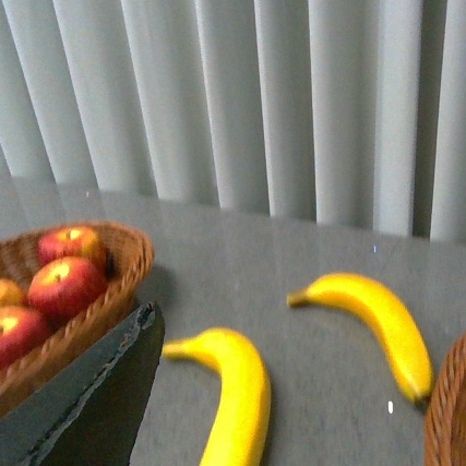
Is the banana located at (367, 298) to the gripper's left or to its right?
right
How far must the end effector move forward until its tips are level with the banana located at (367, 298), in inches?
10.0 inches
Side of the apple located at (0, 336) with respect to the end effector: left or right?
left
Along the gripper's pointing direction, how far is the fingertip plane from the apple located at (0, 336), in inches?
7.1 inches
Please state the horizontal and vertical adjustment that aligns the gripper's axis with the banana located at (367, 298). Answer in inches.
right: 2.6 inches, down: 8.5 inches
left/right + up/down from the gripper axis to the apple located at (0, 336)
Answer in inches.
left: 9.8 inches, down: 7.8 inches
